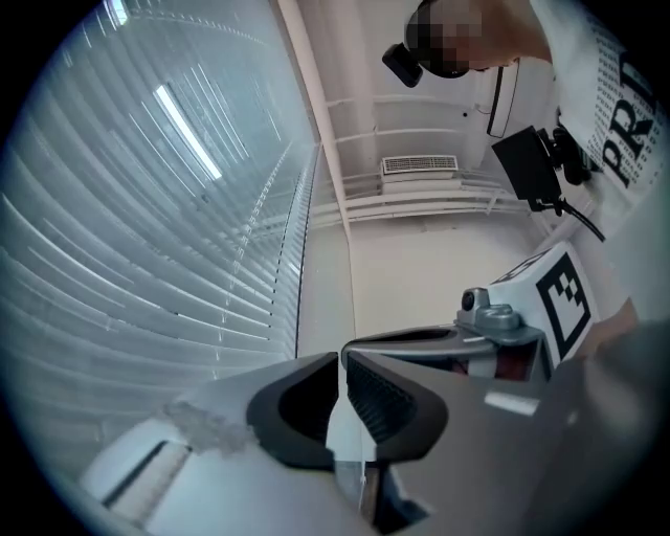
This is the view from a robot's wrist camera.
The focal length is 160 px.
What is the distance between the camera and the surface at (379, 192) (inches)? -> 99.6 inches
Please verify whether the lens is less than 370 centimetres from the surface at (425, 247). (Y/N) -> Y
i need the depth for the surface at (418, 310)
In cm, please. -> 189.4 centimetres
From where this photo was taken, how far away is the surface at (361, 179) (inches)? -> 93.3 inches
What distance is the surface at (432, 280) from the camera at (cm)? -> 203.3 centimetres
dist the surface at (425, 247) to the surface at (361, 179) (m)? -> 1.509 metres
